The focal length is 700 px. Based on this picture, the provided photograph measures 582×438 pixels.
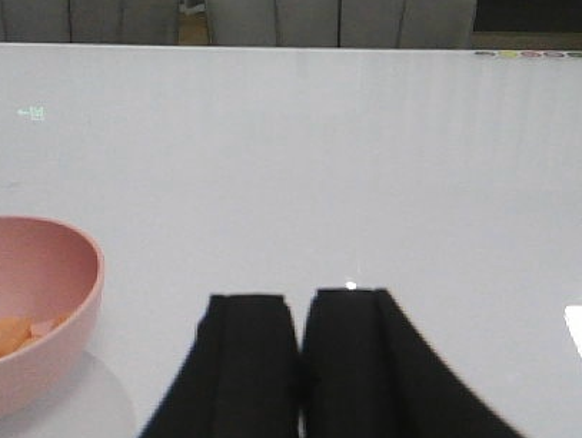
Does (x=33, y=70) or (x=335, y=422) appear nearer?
(x=335, y=422)

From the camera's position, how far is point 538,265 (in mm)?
472

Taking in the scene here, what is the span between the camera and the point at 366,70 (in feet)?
2.677

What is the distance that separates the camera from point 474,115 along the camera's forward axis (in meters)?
0.697

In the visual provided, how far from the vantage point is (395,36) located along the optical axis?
1.257 m

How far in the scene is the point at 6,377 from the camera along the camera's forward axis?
12.11 inches

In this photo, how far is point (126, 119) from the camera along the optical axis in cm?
68.9

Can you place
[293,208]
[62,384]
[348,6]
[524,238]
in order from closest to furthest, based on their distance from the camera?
[62,384] < [524,238] < [293,208] < [348,6]

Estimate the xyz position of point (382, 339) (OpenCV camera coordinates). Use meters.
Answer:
(0.014, 0.018, 0.107)

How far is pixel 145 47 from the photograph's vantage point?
89.9 cm

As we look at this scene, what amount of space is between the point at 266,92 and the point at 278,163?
179 millimetres

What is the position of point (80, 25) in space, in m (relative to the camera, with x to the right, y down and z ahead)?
(-0.410, -0.377, 1.346)

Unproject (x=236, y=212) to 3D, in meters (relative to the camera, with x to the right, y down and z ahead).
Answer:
(-0.041, -0.005, 0.530)

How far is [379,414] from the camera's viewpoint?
0.094 metres

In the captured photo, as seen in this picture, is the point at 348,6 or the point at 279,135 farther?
the point at 348,6

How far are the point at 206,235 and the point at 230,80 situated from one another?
1.088ft

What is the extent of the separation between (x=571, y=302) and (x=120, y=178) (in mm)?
350

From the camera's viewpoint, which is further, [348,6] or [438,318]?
[348,6]

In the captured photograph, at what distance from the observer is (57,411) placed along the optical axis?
357 mm

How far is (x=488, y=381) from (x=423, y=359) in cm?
29.9

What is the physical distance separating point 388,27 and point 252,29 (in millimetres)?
247

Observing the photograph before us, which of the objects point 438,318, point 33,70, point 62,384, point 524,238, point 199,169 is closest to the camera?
point 62,384

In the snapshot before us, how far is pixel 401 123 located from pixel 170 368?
382 millimetres
